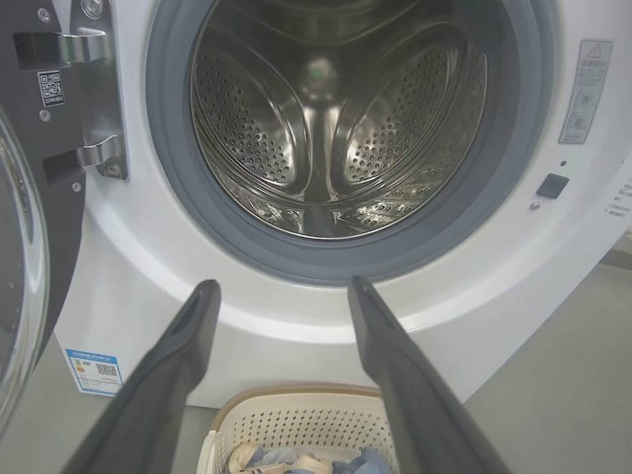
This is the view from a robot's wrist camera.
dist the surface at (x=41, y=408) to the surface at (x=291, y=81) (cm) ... 61.9
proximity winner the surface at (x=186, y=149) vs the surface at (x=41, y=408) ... surface at (x=186, y=149)
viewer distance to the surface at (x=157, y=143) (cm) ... 25.0
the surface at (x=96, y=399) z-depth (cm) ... 46.3
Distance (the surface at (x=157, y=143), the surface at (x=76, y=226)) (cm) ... 8.8
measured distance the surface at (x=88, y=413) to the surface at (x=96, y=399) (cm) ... 2.1
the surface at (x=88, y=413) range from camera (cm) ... 44.6
